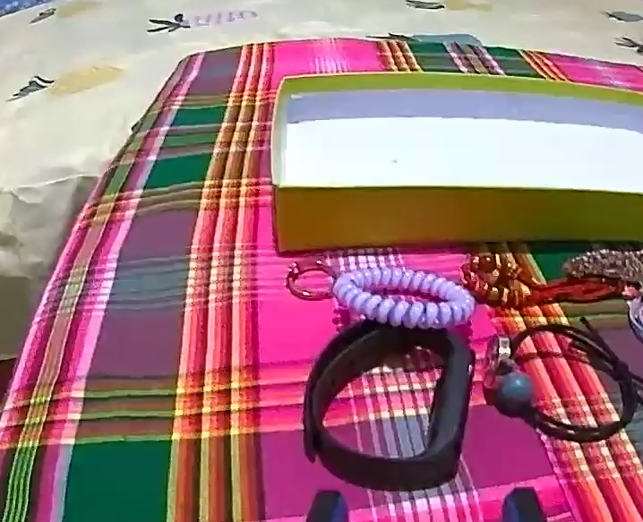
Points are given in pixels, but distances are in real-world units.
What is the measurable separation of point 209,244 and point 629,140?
0.304 m

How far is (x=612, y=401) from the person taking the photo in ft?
0.584

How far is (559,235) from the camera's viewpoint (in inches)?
9.86

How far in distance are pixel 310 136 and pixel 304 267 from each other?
131mm

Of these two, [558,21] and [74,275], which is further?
[558,21]

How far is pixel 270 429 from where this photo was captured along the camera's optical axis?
0.177 meters

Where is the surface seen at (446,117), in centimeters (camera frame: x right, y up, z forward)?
(8.2, 10.1, 36.5)

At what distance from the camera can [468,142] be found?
1.098 feet

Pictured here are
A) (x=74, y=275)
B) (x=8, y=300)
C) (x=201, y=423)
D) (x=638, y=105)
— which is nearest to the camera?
(x=201, y=423)

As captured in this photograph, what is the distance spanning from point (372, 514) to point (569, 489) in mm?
64

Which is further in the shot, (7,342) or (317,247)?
(7,342)

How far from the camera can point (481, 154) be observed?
32.2 cm

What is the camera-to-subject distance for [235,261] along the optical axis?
0.247m

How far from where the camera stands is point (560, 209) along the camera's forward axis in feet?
0.787

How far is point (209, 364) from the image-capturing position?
0.201m

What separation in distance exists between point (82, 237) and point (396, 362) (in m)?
0.178

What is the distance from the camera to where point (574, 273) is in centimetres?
22.7

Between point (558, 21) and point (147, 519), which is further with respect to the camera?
point (558, 21)

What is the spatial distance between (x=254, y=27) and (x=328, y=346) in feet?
2.643

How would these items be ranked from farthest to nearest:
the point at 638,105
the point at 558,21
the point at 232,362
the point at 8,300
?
the point at 558,21 → the point at 8,300 → the point at 638,105 → the point at 232,362

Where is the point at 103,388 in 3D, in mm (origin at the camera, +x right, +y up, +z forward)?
(-83, -44, 192)

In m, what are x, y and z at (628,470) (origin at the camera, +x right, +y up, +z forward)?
(0.102, -0.068, 0.154)

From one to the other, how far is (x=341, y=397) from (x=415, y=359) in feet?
0.106
